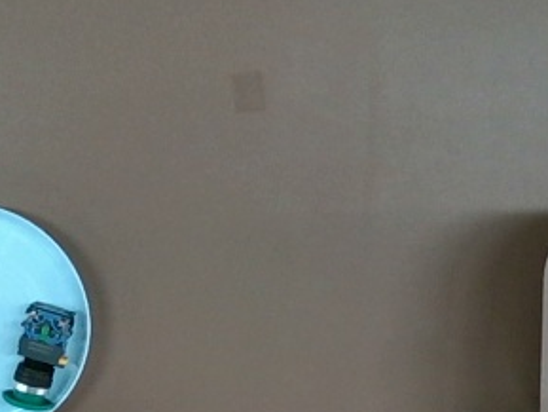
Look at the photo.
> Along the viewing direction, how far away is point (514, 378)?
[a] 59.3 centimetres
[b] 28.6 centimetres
a
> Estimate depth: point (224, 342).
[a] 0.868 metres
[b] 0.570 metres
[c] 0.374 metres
b
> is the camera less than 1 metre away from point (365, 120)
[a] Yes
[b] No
a
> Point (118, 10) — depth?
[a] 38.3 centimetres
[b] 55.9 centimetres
b
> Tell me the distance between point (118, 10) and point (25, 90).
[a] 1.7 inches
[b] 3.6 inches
b
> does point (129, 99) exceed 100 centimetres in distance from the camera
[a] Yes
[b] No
b
